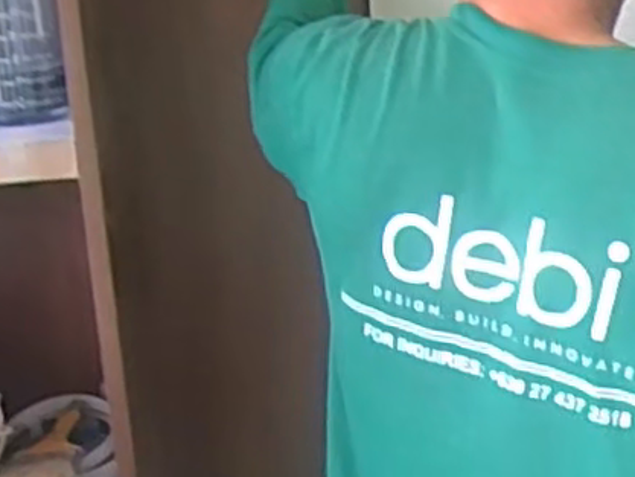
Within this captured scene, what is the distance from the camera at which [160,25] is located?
128.2 cm

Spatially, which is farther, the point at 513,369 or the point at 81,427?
the point at 81,427

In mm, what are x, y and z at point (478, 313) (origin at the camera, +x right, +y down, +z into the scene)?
(114, 52, 694)

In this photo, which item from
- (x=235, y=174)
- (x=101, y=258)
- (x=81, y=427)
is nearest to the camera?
(x=101, y=258)

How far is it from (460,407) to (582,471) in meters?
0.10

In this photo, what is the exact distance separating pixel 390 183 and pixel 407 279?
0.07 metres

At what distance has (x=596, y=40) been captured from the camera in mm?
696

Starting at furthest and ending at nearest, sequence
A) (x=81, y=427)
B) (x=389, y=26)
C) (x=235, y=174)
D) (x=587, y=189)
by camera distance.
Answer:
(x=235, y=174) → (x=81, y=427) → (x=389, y=26) → (x=587, y=189)

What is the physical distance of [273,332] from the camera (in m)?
1.56

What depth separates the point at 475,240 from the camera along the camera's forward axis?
687 millimetres

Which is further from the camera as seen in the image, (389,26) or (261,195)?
(261,195)

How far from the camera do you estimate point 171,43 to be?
131.0 centimetres

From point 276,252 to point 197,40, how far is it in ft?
1.23

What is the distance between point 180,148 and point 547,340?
0.82 metres

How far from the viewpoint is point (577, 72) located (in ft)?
2.15

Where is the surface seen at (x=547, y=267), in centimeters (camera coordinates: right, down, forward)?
(15.3, 1.9, 65.5)

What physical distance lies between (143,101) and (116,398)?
42.5 centimetres

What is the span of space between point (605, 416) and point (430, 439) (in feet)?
0.49

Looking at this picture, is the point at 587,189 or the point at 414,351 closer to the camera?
the point at 587,189

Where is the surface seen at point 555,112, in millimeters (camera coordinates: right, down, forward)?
(160, -85, 659)

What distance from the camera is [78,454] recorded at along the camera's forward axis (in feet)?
4.11

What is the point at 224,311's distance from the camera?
150.3 cm

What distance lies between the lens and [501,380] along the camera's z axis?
69.7 centimetres
